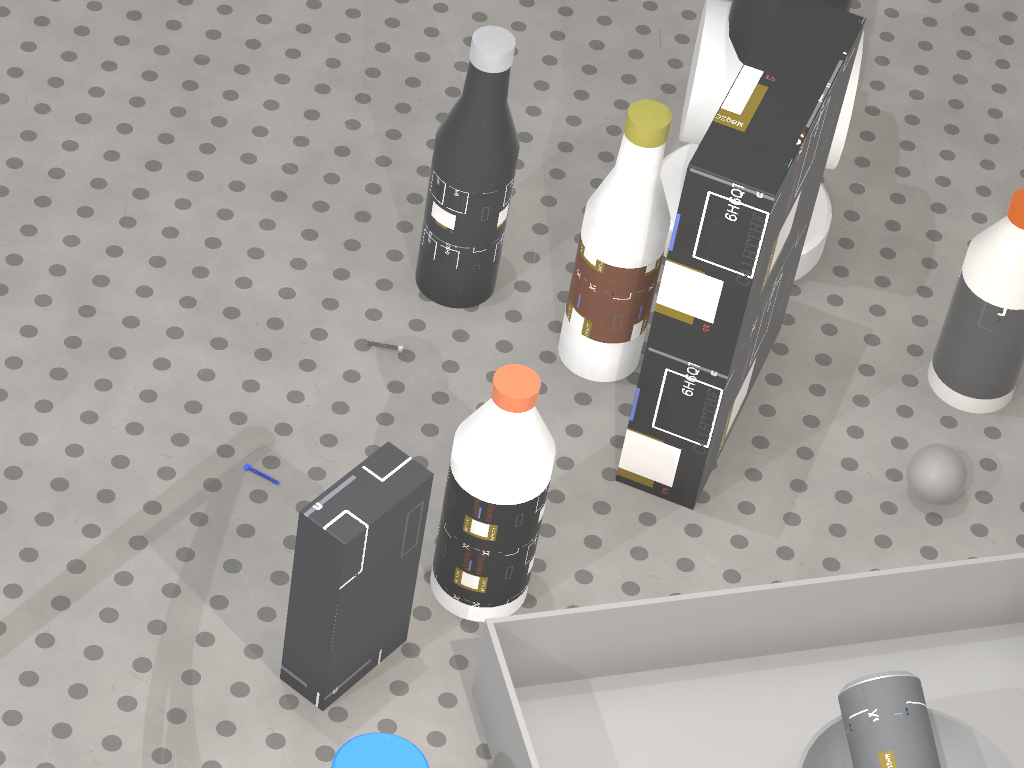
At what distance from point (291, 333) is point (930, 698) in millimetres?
527

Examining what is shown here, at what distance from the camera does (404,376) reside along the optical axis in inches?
83.72

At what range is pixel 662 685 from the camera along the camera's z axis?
195.9 cm

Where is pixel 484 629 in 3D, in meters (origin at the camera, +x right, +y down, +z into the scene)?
(-0.017, 0.156, 1.890)

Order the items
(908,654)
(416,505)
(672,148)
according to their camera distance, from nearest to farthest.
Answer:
(416,505) → (908,654) → (672,148)

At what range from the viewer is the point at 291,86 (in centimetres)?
232.7

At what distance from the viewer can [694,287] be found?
6.345ft

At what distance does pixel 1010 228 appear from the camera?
6.812 feet

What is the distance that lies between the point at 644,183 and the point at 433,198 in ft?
0.57

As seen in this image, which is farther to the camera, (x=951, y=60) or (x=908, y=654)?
(x=951, y=60)

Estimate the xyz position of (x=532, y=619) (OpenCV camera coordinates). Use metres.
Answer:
(0.013, 0.150, 1.891)

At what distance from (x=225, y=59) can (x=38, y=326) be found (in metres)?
0.33

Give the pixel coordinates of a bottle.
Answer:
(619, 254)

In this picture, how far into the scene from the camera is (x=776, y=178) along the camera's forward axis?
6.133ft

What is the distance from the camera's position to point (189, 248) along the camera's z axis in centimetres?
218.8

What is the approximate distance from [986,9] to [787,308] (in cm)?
42.9

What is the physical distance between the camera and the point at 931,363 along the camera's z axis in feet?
7.17

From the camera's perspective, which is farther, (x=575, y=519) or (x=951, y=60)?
(x=951, y=60)
